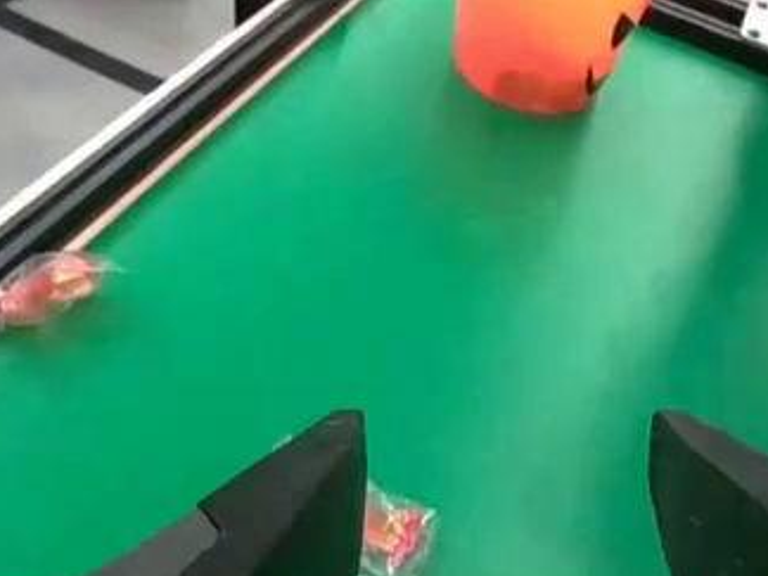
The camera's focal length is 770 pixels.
Is the gripper going to be short of the single red candy even after moving 600 mm in the direction it points? Answer yes or no. no
Q: lateral offset of the single red candy from the end effector's fingertips. 199 mm to the left
